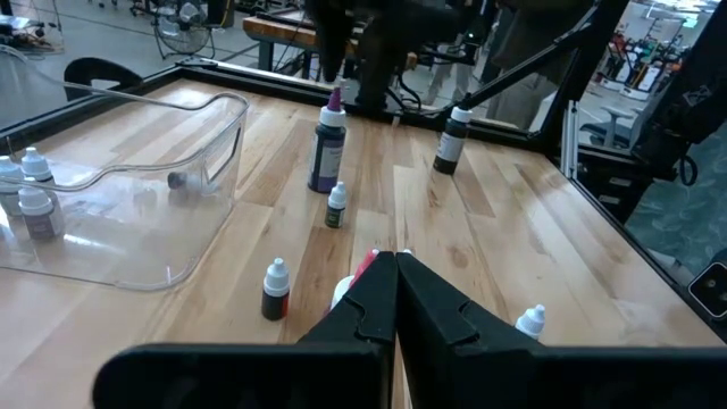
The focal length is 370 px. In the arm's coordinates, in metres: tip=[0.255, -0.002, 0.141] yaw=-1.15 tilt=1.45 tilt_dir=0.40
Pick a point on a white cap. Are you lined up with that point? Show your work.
White cap: pixel (276, 283)
Spot straight below the gripper: below the image
Error right in the image ≈ -0.054 m
Error up in the image ≈ 0.110 m
Image right, in the arm's axes = (cos(yaw), sin(yaw)) = (cos(-1.15), sin(-1.15)) = (0.408, -0.913)
Image up, in the arm's axes = (-sin(yaw), cos(yaw)) = (0.913, 0.408)
Move = error right × image right + error up × image up = -0.054 × (0.408, -0.913) + 0.110 × (0.913, 0.408) = (0.078, 0.094) m
Target = tip + move = (0.255, -0.002) + (0.078, 0.094) = (0.333, 0.092) m
Length of the move = √(0.078² + 0.094²) = 0.122 m
Lined up (within 0.02 m)? 0.122 ≥ 0.02, so no
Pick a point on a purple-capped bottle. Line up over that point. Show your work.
Purple-capped bottle: pixel (329, 138)
Spot straight below the gripper: below the image
Error right in the image ≈ -0.042 m
Error up in the image ≈ 0.302 m
Image right, in the arm's axes = (cos(yaw), sin(yaw)) = (cos(-1.15), sin(-1.15)) = (0.408, -0.913)
Image up, in the arm's axes = (-sin(yaw), cos(yaw)) = (0.913, 0.408)
Move = error right × image right + error up × image up = -0.042 × (0.408, -0.913) + 0.302 × (0.913, 0.408) = (0.259, 0.162) m
Target = tip + move = (0.255, -0.002) + (0.259, 0.162) = (0.514, 0.160) m
Length of the move = √(0.259² + 0.162²) = 0.305 m
Lined up before moving (within 0.02 m)? 0.305 ≥ 0.02, so no
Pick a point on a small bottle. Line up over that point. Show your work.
Small bottle: pixel (452, 138)
Spot straight below the gripper: below the image
Error right in the image ≈ 0.123 m
Error up in the image ≈ 0.427 m
Image right, in the arm's axes = (cos(yaw), sin(yaw)) = (cos(-1.15), sin(-1.15)) = (0.408, -0.913)
Image up, in the arm's axes = (-sin(yaw), cos(yaw)) = (0.913, 0.408)
Move = error right × image right + error up × image up = 0.123 × (0.408, -0.913) + 0.427 × (0.913, 0.408) = (0.440, 0.062) m
Target = tip + move = (0.255, -0.002) + (0.440, 0.062) = (0.695, 0.060) m
Length of the move = √(0.440² + 0.062²) = 0.444 m
Lined up before moving (within 0.02 m)? 0.444 ≥ 0.02, so no
